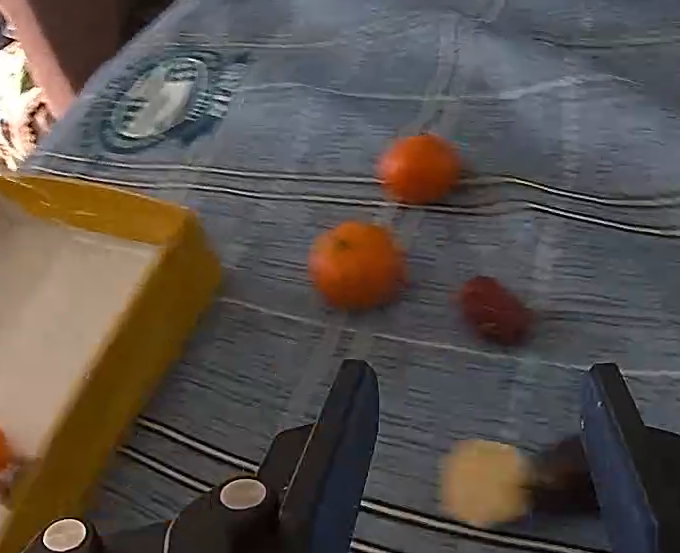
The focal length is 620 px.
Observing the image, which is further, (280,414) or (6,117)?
(6,117)

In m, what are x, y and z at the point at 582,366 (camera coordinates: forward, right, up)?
(0.213, 0.088, -0.035)

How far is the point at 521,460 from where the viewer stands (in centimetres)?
18.2

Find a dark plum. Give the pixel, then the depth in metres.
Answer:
(564, 474), 0.173 metres

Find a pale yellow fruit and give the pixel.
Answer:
[480, 482]

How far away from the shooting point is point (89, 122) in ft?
1.521

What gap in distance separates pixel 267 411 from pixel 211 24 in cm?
38.4

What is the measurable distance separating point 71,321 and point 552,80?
0.958 ft

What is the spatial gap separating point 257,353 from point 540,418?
125 mm

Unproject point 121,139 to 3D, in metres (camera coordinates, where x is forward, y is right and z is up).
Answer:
(0.434, -0.167, 0.097)

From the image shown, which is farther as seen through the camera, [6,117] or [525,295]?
[6,117]

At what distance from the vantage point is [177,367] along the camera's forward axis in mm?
279

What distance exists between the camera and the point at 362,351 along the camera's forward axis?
25.3cm

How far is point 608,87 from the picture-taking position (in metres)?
0.269

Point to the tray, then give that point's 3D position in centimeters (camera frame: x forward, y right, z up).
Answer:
(183,289), at (27.6, -7.2, -0.7)

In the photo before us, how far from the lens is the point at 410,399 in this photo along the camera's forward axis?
0.232 m

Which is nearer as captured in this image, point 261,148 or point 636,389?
point 636,389

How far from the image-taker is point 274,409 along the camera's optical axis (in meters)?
0.250

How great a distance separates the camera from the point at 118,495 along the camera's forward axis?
0.247 m

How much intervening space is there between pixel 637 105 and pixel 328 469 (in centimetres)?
24.3

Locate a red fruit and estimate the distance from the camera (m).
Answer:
(491, 309), 0.226 m
